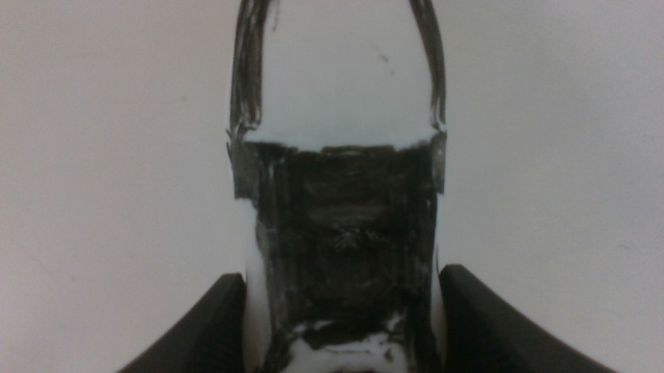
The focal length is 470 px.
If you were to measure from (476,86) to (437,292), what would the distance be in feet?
0.211

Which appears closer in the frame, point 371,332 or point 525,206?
point 371,332

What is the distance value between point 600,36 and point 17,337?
197 mm

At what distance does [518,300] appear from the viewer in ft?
0.533

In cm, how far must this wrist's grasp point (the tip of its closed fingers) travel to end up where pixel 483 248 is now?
5.9

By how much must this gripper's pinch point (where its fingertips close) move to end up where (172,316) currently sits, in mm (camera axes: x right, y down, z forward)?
(-53, 9, 26)

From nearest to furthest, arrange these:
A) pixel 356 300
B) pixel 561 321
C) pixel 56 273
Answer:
pixel 356 300 → pixel 56 273 → pixel 561 321

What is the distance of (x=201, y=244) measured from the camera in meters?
0.144

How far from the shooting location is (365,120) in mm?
90

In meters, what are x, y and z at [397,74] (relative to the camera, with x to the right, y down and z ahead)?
(0.013, -0.022, 0.093)

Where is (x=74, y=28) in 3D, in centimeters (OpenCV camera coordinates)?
(-6.7, -4.1, 12.3)

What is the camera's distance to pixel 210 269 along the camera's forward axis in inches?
5.75

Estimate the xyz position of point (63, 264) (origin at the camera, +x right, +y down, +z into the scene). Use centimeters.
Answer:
(-7.7, 2.2, 13.5)

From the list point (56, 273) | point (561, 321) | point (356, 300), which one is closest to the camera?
point (356, 300)

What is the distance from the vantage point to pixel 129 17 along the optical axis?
0.125 metres

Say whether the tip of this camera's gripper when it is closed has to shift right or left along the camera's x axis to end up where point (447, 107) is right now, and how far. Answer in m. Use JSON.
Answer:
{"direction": "right", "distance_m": 0.031}

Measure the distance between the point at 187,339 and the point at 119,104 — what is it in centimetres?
7.2

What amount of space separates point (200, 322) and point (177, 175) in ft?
0.187

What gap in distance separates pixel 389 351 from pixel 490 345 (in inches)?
0.72

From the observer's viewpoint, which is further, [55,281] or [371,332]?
[55,281]

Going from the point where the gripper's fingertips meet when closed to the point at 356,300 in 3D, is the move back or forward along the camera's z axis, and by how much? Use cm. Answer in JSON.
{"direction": "back", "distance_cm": 3.2}

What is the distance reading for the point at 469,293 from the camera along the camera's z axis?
100 millimetres

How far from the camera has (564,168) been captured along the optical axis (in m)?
0.153

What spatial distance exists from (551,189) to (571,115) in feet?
0.079

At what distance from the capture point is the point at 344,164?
0.088m

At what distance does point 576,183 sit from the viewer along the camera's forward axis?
15.5cm
